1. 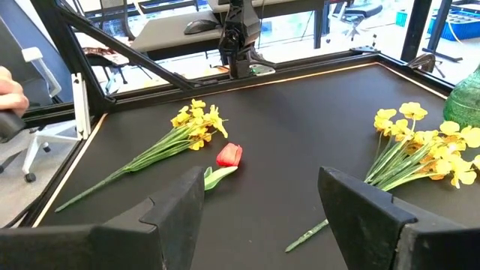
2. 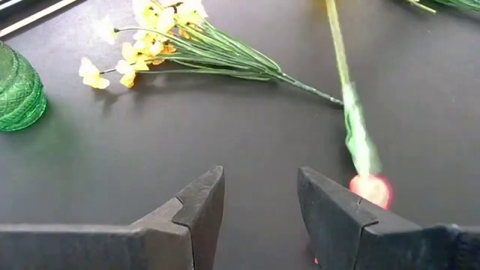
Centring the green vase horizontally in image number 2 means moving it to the right.
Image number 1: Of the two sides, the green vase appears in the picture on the right.
